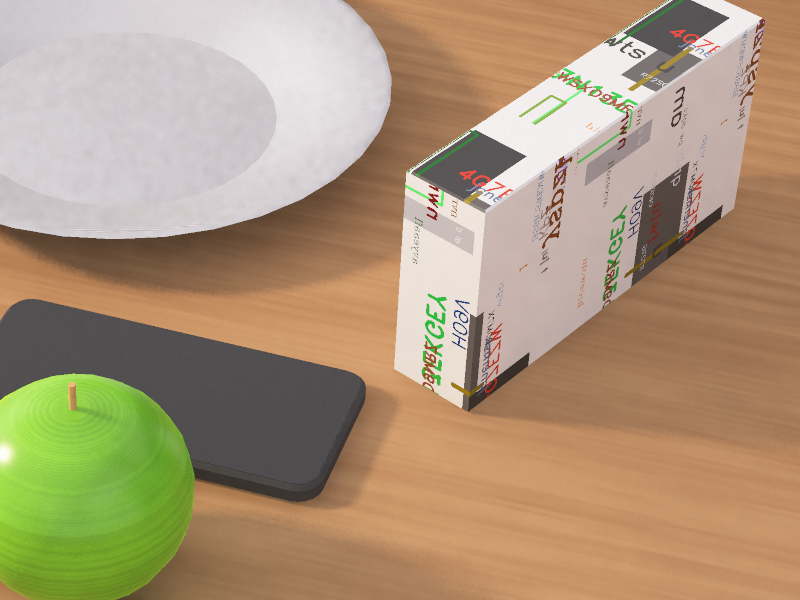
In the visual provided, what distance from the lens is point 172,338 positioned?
3.088 ft

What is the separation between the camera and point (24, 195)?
1.010m

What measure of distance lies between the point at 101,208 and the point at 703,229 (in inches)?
9.70

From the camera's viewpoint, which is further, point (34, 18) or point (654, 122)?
point (34, 18)

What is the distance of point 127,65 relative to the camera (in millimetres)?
1092

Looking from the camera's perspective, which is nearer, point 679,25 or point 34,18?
point 679,25

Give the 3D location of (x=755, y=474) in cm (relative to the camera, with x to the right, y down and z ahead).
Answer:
(13.0, 6.4, 91.0)

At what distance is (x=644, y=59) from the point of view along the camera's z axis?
0.951m

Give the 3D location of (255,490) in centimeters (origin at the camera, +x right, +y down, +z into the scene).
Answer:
(-5.2, 6.8, 88.6)

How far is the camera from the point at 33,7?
111.2 cm

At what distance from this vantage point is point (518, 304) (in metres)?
0.921

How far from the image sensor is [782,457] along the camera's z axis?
91.8 centimetres

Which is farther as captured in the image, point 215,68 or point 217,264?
point 215,68

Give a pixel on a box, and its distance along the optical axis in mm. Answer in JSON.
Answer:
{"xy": [572, 195], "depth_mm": 916}

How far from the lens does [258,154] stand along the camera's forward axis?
104.4cm

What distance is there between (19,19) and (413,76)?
0.177 meters

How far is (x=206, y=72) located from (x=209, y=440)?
9.66 inches

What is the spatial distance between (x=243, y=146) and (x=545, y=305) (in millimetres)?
176
